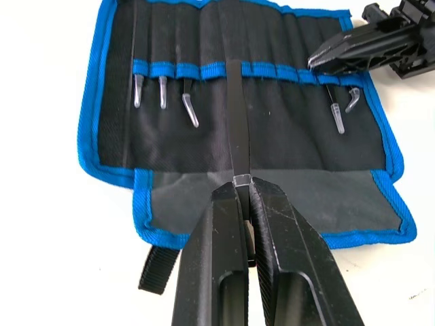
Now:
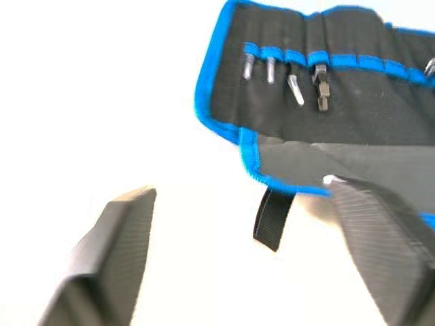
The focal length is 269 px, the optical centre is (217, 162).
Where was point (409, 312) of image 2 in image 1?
on the gripper
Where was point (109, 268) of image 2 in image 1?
on the gripper
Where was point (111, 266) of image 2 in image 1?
on the gripper
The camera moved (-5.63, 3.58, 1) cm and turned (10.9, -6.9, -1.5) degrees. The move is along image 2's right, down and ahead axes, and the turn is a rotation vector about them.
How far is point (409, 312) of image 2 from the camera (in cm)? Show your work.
In image 1: it moves with the camera, so can't triangulate
Depth by eye ≈ 6.2 cm
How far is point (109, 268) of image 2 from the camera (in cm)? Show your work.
In image 1: it moves with the camera, so can't triangulate
Depth by eye ≈ 6.2 cm
